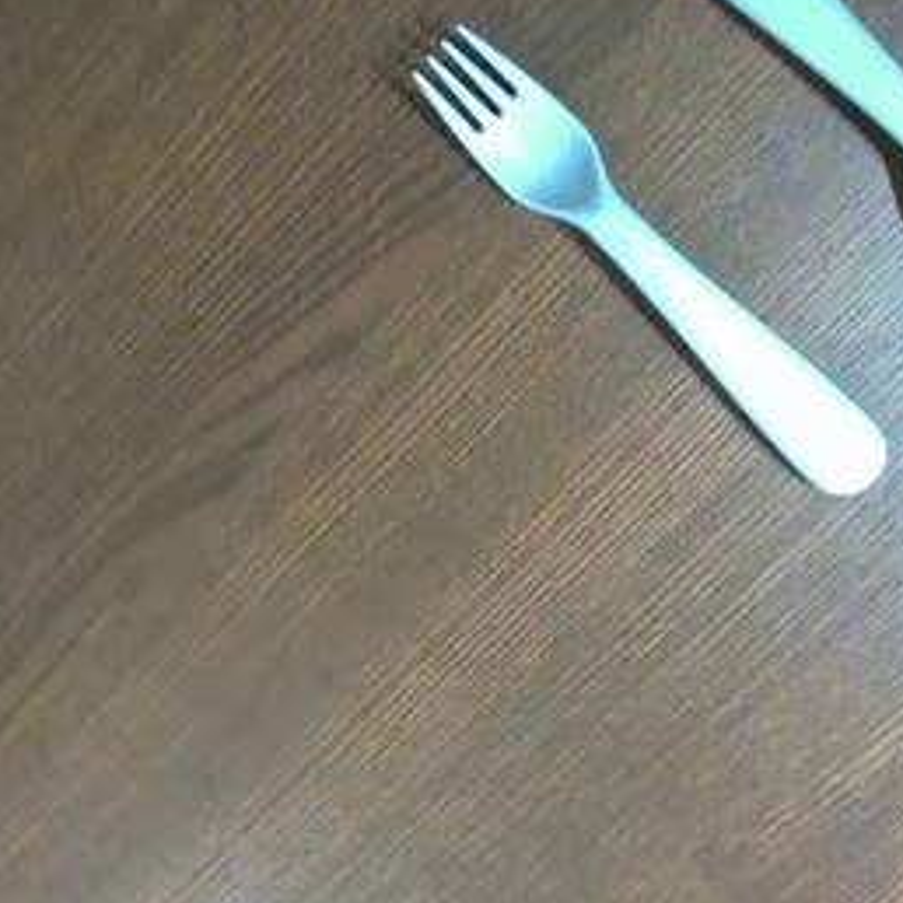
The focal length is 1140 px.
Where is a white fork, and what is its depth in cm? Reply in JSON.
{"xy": [526, 141], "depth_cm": 29.2}
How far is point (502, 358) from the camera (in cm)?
30.6
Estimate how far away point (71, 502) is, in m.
0.322
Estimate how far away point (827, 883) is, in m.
0.321
